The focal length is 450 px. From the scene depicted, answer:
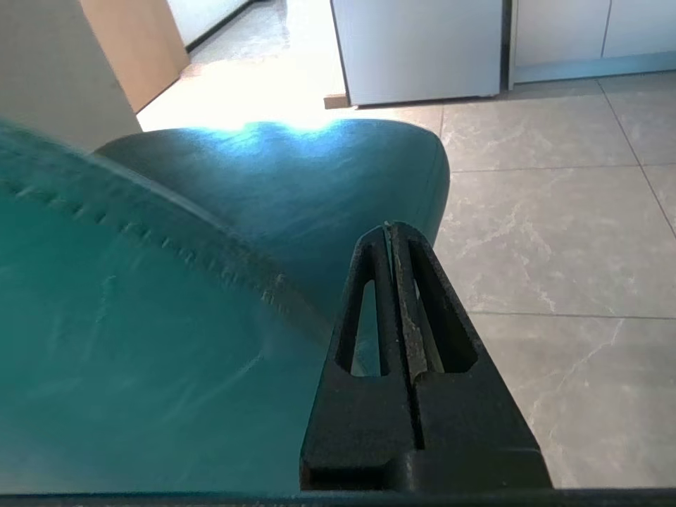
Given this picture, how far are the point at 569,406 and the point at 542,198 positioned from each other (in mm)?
662

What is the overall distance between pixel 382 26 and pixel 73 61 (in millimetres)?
1259

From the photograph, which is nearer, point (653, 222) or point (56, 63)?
point (56, 63)

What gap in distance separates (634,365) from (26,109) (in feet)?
3.637

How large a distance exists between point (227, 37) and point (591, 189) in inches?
111.87

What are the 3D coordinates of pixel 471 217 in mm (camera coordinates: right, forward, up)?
(377, 1272, 102)

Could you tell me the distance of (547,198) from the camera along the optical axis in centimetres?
126.6

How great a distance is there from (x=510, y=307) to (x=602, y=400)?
26.5 centimetres

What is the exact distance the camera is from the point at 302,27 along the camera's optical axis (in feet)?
5.954

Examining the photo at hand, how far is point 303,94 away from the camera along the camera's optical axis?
2185 mm

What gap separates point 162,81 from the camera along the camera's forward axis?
8.573ft

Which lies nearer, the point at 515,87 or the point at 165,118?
the point at 515,87

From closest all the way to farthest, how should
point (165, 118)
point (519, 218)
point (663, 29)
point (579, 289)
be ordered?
point (579, 289) < point (519, 218) < point (663, 29) < point (165, 118)

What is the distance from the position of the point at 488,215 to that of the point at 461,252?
17.5 centimetres

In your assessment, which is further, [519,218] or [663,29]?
[663,29]

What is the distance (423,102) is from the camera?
1.876 meters

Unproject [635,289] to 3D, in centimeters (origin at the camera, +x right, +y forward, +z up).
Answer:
(65.7, 97.3, -8.0)

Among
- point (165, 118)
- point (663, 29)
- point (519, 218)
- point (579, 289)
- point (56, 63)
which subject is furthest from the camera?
point (165, 118)

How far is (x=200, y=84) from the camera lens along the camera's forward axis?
8.453 feet

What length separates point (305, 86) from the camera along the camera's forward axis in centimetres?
225.7

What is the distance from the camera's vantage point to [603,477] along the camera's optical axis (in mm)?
700

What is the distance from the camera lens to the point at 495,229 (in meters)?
1.210

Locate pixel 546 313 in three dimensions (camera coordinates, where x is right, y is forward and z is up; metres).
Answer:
(0.453, 0.971, -0.129)
